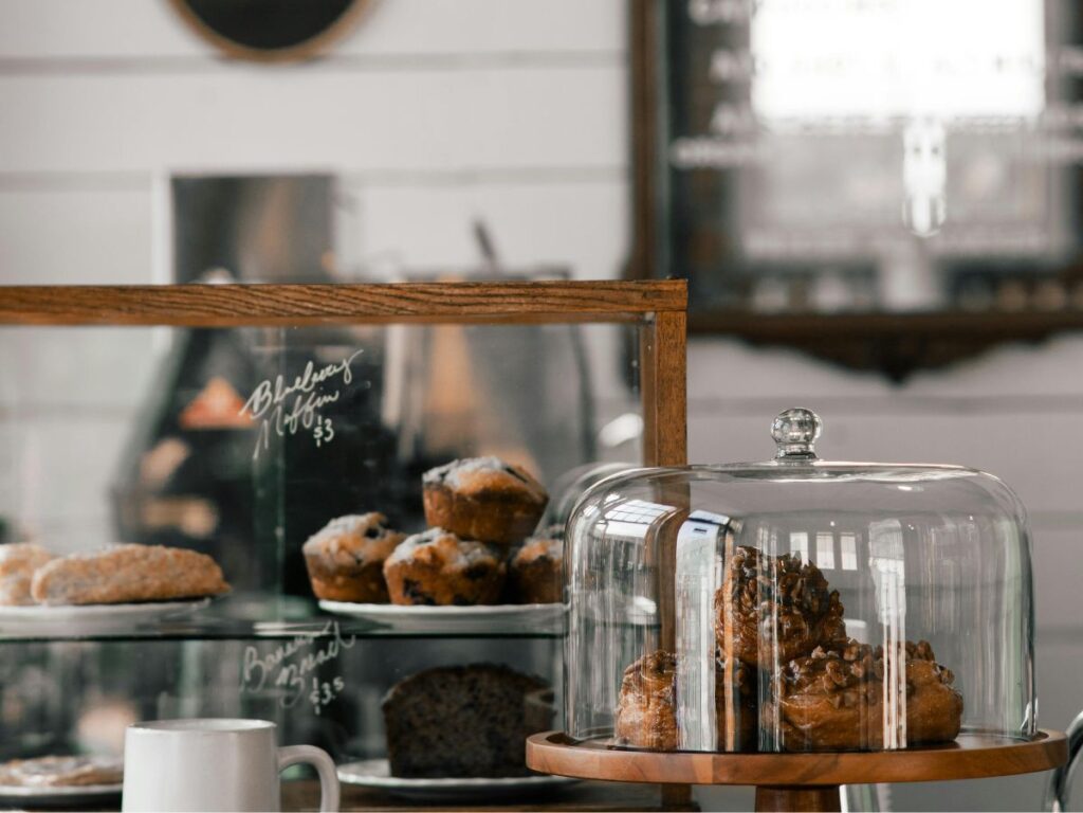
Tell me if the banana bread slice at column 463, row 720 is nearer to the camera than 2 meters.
Yes.
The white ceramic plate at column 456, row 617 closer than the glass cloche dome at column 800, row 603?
No.
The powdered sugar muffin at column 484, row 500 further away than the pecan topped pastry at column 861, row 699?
Yes.
